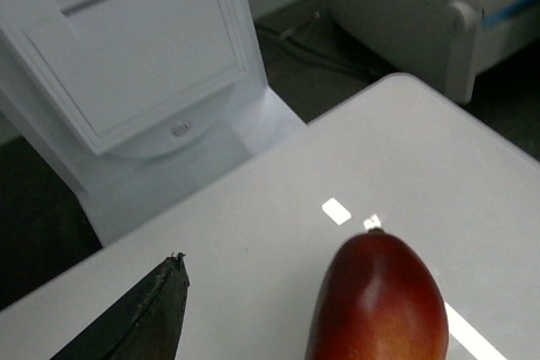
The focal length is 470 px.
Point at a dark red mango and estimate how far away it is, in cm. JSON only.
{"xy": [377, 349], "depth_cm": 19.0}
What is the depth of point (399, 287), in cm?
20.7
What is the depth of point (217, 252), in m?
0.30
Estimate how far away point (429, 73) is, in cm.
43.2
